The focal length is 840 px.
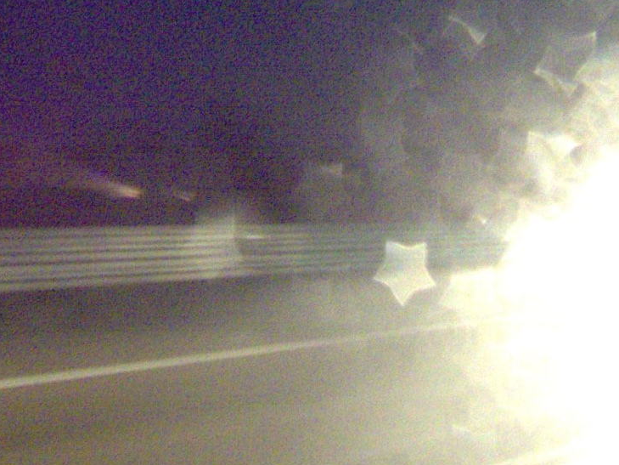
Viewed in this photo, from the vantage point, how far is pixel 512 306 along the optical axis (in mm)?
11758

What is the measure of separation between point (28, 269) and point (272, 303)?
337 centimetres

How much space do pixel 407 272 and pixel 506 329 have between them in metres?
4.93

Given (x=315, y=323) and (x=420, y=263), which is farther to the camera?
(x=420, y=263)

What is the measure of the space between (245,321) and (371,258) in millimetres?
4168

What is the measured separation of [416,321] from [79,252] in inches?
170

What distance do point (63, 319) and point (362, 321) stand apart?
360 centimetres

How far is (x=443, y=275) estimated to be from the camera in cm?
1492

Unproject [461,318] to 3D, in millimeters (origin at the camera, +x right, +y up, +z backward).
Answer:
(1908, -1026, -10577)

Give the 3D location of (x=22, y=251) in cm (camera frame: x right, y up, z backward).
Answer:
(-349, -22, -1031)

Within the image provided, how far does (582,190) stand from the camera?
258 ft

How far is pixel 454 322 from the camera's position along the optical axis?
10289 millimetres

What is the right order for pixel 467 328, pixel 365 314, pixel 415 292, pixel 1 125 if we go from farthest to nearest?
pixel 1 125 → pixel 415 292 → pixel 365 314 → pixel 467 328

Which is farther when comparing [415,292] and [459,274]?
[459,274]

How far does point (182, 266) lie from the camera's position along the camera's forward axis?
11716 mm

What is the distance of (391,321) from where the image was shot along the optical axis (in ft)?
33.3

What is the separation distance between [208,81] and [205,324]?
27.2 ft

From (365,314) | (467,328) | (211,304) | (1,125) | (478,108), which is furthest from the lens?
(1,125)

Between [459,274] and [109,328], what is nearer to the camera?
[109,328]

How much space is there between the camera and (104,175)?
2199 inches

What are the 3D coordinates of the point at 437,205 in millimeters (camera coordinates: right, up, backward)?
(10429, 2142, -68162)

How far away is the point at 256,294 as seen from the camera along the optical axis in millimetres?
12264

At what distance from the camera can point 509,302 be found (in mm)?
12354
